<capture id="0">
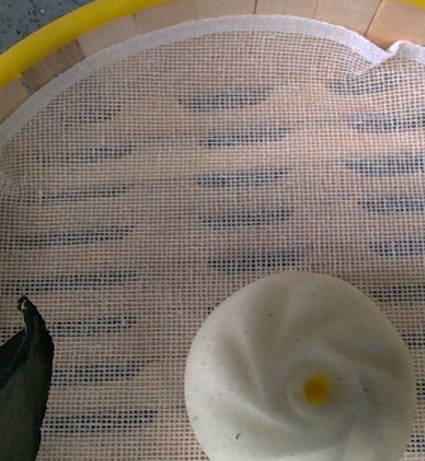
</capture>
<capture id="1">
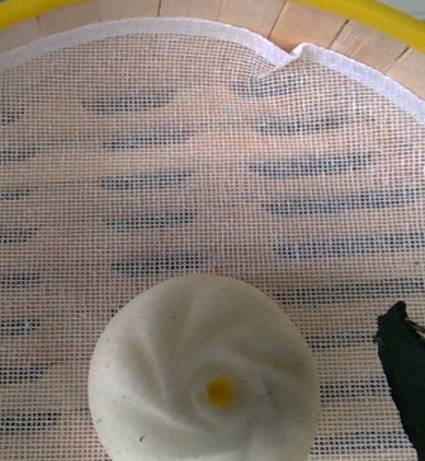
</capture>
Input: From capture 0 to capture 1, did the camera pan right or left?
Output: right
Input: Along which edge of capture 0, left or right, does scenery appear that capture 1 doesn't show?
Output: left
